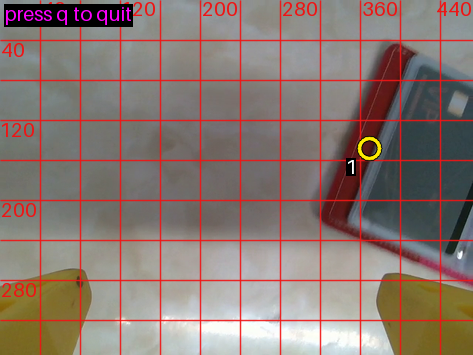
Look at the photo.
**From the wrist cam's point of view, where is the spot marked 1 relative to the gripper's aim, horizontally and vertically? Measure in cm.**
right by 7.0 / up by 2.1

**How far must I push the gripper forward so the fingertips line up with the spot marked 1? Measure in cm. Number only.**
7.2

